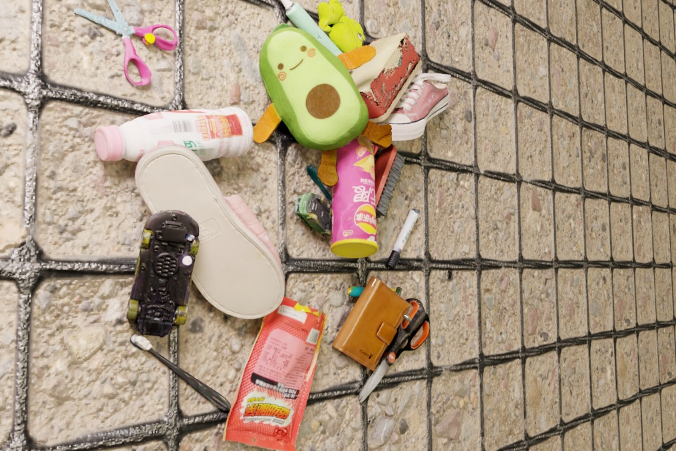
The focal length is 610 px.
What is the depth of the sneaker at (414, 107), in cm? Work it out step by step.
Opposite edges: (445, 74), (397, 141)
True size parallel to the image plane ≈ 14.5 cm
Size in pixels = √((445 − 397)² + (141 − 74)²) = 82 px
Depth = focal length × true size / size in pixels = 610 × 14.5 / 82 = 107.9 cm
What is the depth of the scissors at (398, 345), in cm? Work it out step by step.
Opposite edges: (414, 298), (361, 402)
True size parallel to the image plane ≈ 20.4 cm
Size in pixels = √((414 − 361)² + (402 − 298)²) = 117 px
Depth = focal length × true size / size in pixels = 610 × 20.4 / 117 = 106.4 cm
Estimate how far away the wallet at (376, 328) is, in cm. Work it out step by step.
Opposite edges: (392, 289), (351, 358)
True size parallel to the image plane ≈ 13.2 cm
Size in pixels = √((392 − 351)² + (358 − 289)²) = 80 px
Depth = focal length × true size / size in pixels = 610 × 13.2 / 80 = 100.7 cm
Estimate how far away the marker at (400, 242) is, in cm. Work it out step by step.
Opposite edges: (416, 209), (389, 268)
True size parallel to the image plane ≈ 11.9 cm
Size in pixels = √((416 − 389)² + (268 − 209)²) = 65 px
Depth = focal length × true size / size in pixels = 610 × 11.9 / 65 = 111.7 cm
